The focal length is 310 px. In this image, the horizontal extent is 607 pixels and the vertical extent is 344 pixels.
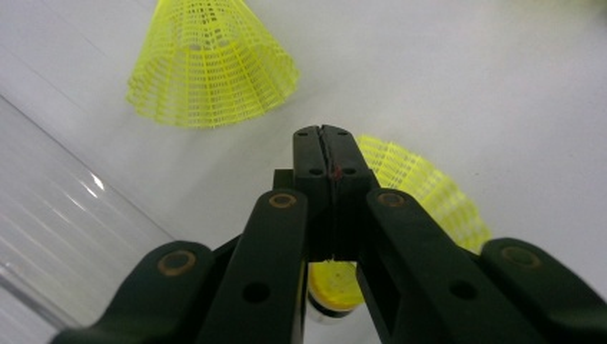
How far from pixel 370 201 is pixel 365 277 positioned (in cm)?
2.1

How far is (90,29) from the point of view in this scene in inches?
5.97

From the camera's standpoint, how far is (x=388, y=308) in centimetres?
7.2

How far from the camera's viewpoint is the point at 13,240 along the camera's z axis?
16.3cm

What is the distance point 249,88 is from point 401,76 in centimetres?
7.4

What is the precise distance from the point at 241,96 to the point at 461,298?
0.417 feet

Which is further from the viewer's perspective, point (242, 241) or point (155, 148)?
point (155, 148)

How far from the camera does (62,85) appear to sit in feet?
0.51

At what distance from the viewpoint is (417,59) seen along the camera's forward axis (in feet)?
0.49

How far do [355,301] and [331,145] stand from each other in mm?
56

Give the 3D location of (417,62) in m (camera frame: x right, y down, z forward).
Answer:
(0.055, -0.053, 0.149)

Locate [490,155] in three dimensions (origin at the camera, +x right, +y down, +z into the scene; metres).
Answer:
(0.092, -0.008, 0.153)

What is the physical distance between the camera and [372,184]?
0.09 m

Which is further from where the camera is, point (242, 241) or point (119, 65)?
point (119, 65)

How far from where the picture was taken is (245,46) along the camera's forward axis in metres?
0.14

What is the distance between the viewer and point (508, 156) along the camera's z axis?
15.3 centimetres
